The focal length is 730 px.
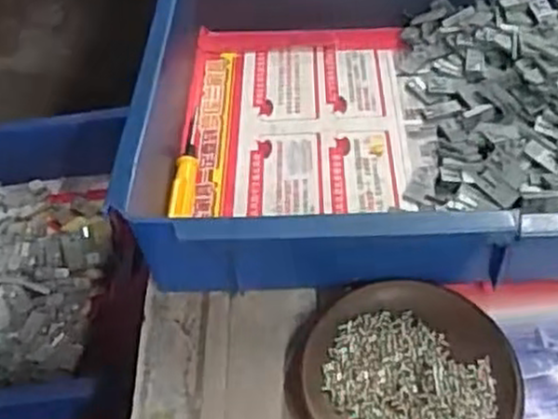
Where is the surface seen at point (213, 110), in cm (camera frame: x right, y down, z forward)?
(-4.8, -7.6, 55.0)

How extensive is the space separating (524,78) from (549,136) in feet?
0.165

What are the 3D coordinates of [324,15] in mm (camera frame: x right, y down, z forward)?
(39, -163, 597)

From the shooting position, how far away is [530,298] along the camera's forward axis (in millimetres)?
431

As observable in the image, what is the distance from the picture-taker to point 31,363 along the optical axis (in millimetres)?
607

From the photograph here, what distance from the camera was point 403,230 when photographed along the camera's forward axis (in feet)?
1.238

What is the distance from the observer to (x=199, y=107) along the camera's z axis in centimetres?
55.4

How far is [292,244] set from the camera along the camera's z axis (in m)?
0.383

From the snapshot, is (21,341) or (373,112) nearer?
(373,112)

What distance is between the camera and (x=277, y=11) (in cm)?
59.6

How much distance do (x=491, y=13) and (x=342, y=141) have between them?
6.52 inches

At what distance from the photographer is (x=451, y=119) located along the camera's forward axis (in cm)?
51.7

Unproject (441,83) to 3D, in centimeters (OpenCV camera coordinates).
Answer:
(12.4, -9.6, 54.4)

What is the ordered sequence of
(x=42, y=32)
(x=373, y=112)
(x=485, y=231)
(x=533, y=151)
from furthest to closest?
1. (x=42, y=32)
2. (x=373, y=112)
3. (x=533, y=151)
4. (x=485, y=231)

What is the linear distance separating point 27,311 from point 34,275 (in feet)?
0.120

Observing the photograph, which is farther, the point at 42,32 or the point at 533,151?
the point at 42,32

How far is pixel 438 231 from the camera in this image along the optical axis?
1.240 ft

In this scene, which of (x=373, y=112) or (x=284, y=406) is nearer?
(x=284, y=406)

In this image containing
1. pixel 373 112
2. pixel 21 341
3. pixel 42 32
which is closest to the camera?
pixel 373 112

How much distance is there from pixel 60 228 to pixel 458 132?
39.6 centimetres

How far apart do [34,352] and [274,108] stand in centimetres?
27.5

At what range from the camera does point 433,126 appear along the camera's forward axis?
1.710 feet

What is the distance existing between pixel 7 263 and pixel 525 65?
1.530 feet
